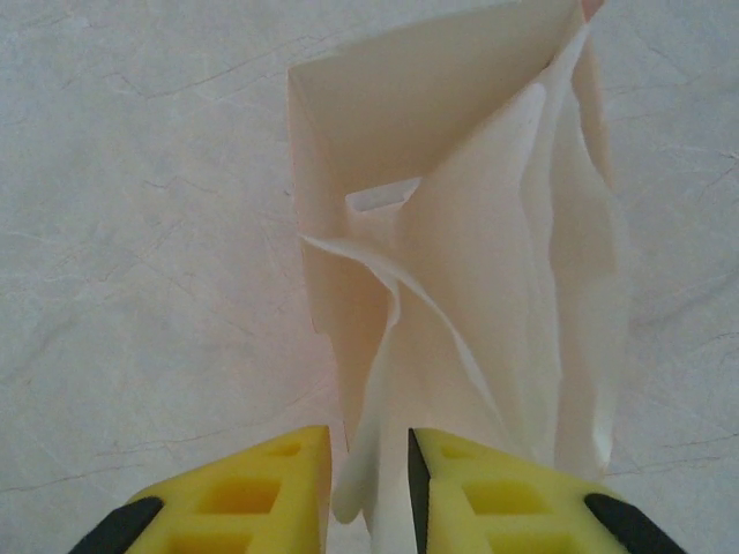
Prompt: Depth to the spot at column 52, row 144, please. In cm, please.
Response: approx. 19.5 cm

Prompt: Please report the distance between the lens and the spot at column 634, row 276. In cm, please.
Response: approx. 17.4 cm

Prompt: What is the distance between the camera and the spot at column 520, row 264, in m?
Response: approx. 0.170 m

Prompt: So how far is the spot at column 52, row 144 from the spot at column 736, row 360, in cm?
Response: approx. 29.1 cm

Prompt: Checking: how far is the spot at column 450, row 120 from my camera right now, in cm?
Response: approx. 17.7 cm

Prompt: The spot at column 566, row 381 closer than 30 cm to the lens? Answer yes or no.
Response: yes

